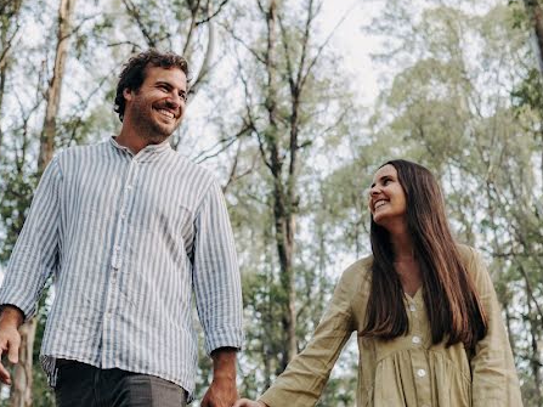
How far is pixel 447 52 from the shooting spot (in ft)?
85.8

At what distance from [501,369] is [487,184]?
883 inches

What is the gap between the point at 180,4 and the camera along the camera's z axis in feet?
52.6

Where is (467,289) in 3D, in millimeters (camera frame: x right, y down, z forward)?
(701, 311, 3303)

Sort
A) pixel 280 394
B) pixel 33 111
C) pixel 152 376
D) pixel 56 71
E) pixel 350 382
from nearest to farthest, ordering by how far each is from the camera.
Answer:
1. pixel 152 376
2. pixel 280 394
3. pixel 56 71
4. pixel 33 111
5. pixel 350 382

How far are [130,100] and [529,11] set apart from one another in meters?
12.3

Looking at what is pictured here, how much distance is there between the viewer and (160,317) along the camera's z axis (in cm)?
292

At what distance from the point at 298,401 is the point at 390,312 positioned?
47 cm

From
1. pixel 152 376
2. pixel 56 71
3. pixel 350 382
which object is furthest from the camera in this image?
pixel 350 382

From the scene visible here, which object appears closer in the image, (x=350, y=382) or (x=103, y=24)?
(x=103, y=24)

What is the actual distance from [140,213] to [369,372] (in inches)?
39.1

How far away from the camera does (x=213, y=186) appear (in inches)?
132

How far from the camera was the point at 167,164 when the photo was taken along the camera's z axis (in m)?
3.28

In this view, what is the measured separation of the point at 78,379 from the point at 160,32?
1417 cm

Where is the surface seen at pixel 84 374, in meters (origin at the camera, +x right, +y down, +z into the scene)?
(-0.58, 0.53, 2.80)

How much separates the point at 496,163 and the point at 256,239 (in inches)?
306

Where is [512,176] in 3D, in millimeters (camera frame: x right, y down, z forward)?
(6725, -746, 25854)

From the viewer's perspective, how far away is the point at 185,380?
9.54ft

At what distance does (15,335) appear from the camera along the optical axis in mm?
2886

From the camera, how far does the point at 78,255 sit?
3.03 metres

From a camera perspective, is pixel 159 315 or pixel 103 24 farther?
pixel 103 24

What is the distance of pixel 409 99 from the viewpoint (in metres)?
26.3

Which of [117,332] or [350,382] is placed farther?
[350,382]
